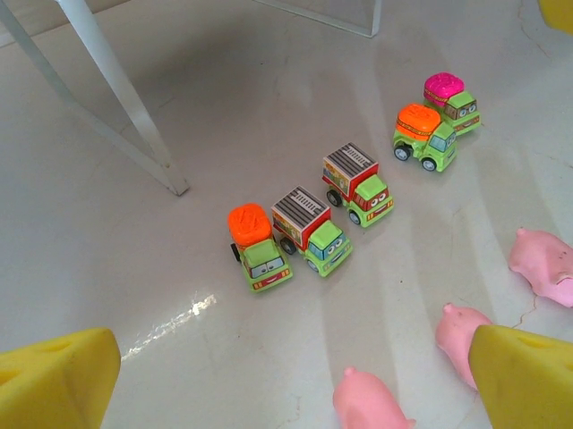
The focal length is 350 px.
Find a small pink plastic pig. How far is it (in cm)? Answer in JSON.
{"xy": [540, 256], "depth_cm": 20.0}
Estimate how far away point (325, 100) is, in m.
0.339
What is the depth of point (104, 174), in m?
0.313
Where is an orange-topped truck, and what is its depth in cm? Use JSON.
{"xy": [263, 259], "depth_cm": 21.4}
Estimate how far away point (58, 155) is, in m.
0.335
